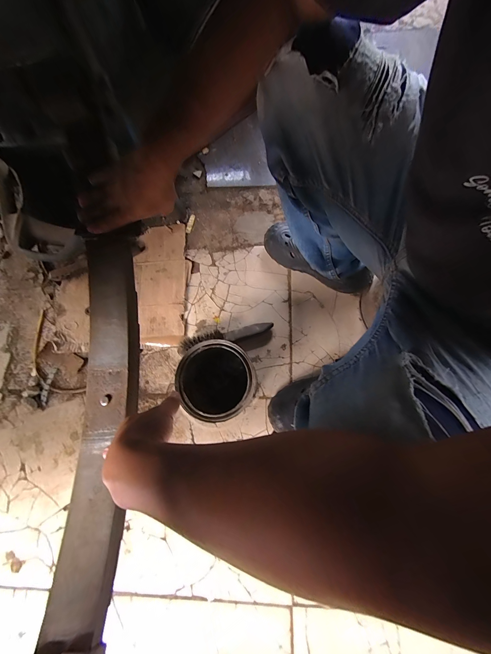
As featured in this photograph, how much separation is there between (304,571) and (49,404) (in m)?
0.70

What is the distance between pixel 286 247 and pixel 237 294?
0.17 metres

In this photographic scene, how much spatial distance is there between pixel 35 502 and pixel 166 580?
337mm

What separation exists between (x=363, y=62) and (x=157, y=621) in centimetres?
94.5

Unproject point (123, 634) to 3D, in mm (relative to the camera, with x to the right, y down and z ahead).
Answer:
(-237, 599, 498)

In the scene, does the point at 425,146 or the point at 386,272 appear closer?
the point at 425,146

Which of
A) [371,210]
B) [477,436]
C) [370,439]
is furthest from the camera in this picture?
[371,210]

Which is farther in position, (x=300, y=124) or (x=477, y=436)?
(x=300, y=124)

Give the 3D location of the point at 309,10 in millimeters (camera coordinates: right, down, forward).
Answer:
(60, -299, 242)

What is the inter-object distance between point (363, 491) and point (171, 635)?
2.148 feet

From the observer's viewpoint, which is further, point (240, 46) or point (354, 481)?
point (240, 46)

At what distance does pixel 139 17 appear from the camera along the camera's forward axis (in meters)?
0.70

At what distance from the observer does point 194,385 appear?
0.60m

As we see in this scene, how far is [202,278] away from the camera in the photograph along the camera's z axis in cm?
70.2

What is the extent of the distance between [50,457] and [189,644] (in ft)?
1.56

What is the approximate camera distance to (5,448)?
599 millimetres

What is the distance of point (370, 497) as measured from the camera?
0.466ft

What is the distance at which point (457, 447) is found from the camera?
136 millimetres

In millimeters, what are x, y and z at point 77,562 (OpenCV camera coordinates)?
(-197, 276, 300)

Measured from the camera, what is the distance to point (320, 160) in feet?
1.08

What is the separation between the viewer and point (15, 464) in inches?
23.25

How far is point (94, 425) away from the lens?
36.7 centimetres

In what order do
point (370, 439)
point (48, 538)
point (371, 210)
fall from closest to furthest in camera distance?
point (370, 439)
point (371, 210)
point (48, 538)
